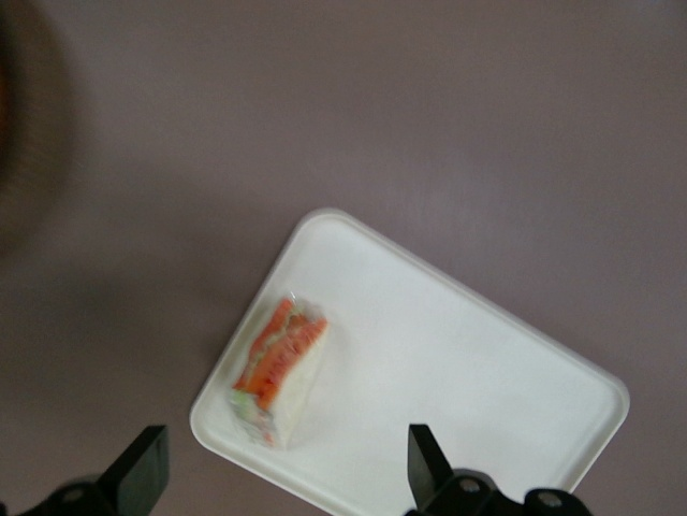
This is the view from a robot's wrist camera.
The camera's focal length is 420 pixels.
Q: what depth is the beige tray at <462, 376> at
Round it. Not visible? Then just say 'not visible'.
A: 40 cm
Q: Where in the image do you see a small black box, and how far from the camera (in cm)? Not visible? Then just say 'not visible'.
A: not visible
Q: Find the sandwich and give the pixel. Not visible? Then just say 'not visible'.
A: <281, 366>
